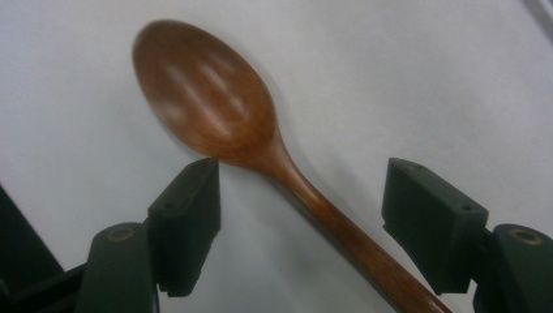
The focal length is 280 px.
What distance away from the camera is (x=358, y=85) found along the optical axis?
0.129 meters

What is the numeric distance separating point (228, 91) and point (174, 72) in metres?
0.022

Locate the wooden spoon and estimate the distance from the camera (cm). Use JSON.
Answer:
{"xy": [215, 111], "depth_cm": 10.8}

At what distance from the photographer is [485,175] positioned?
0.427 ft

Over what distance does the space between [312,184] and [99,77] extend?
0.348 feet

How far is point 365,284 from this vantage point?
12.8 cm

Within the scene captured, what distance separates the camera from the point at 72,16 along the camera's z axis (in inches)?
4.92

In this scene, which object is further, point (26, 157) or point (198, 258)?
point (26, 157)

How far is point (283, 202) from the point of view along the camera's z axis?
127 millimetres

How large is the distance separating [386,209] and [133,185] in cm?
10.5

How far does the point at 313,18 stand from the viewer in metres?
0.128

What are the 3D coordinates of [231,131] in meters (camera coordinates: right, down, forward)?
(-0.017, -0.010, 0.109)

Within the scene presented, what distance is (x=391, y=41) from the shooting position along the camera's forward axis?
12.9cm

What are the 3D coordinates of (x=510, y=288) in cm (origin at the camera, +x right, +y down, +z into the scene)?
(4.2, 2.4, 5.1)

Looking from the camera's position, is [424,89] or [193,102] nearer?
[193,102]

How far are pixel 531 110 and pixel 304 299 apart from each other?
0.448 ft

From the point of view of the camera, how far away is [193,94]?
108 mm

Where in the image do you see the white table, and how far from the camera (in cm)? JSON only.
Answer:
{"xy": [423, 78], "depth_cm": 12.9}
